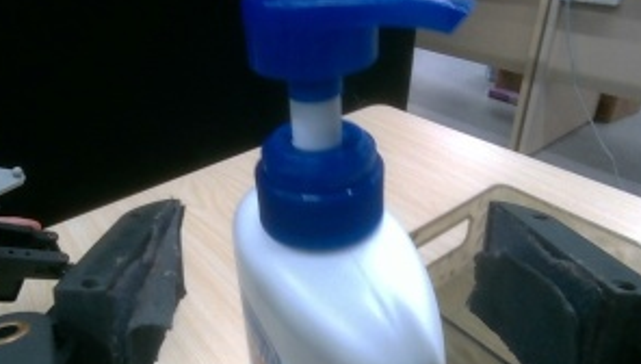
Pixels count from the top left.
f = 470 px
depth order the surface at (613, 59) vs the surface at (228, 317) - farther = the surface at (613, 59)
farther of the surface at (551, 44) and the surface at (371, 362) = the surface at (551, 44)
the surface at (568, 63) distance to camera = 5 ft
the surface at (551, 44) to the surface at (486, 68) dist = 4 ft
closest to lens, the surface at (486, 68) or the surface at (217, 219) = the surface at (217, 219)
